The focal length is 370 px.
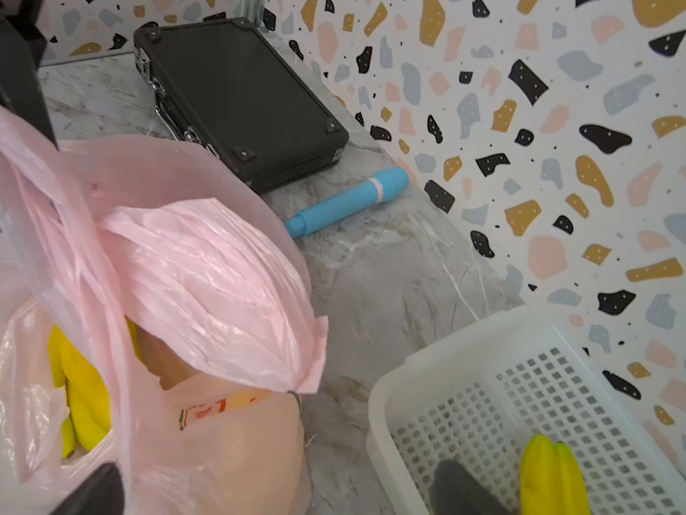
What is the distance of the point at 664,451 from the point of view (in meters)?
0.565

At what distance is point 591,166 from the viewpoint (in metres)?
0.511

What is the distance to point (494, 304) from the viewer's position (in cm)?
57.5

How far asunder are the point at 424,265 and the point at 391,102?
0.889 feet

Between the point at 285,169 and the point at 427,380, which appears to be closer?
the point at 427,380

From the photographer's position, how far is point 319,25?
0.688 m

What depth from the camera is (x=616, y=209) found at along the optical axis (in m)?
0.509

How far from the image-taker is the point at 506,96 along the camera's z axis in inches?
21.28

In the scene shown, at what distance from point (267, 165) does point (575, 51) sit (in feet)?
1.225

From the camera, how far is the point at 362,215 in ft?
1.862

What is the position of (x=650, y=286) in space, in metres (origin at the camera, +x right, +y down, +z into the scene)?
(0.362, 0.035, 0.514)

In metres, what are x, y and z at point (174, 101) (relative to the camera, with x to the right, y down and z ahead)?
(-0.233, -0.199, 0.478)

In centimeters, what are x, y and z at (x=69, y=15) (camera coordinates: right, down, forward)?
(-44.5, -36.6, 53.9)

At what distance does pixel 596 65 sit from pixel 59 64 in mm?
711

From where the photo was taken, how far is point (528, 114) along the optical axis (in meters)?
0.533

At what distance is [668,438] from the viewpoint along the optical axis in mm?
558

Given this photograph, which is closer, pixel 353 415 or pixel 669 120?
pixel 353 415

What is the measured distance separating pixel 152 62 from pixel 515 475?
2.189ft

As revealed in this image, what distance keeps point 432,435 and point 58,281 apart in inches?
16.17

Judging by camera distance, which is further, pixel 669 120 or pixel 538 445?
pixel 669 120

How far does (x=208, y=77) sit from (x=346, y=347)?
0.399 meters

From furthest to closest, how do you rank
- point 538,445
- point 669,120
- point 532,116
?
point 532,116
point 669,120
point 538,445

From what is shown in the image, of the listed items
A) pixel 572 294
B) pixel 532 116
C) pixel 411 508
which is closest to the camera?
pixel 411 508
